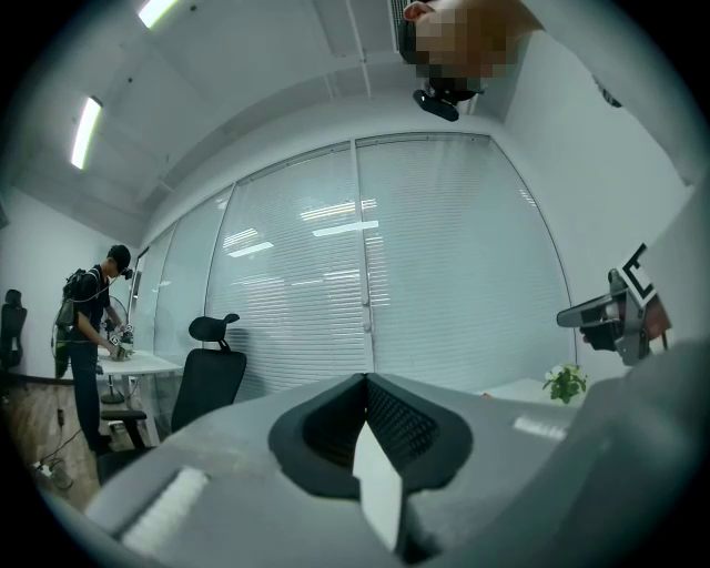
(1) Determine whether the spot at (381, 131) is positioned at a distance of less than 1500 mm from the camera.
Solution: Yes.
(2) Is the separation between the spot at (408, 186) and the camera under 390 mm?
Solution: No.
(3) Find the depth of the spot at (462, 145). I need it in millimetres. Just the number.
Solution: 763
